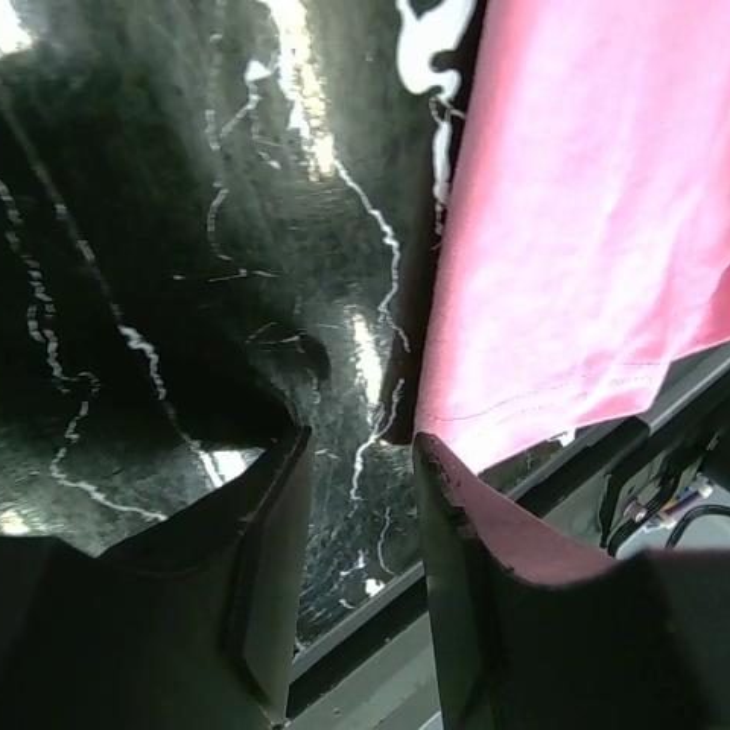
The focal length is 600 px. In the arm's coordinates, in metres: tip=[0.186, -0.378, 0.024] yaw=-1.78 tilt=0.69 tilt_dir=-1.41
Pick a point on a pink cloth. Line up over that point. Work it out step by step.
Pink cloth: pixel (633, 125)
Spot straight below the gripper: (334, 421)
Offset right in the image ≈ 0.084 m
Offset up in the image ≈ 0.066 m
Image right, in the arm's axes = (cos(yaw), sin(yaw)) = (cos(-1.78), sin(-1.78)) = (-0.208, -0.978)
Image up, in the arm's axes = (-sin(yaw), cos(yaw)) = (0.978, -0.208)
Move = offset right · image right + offset up · image up = 0.084 · (-0.208, -0.978) + 0.066 · (0.978, -0.208) = (0.047, -0.096) m
Target = tip + move = (0.186, -0.378) + (0.047, -0.096) = (0.233, -0.474) m
Length of the move = √(0.047² + (-0.096)²) = 0.107 m
Lined up already (within 0.02 m)? 0.107 ≥ 0.02, so no
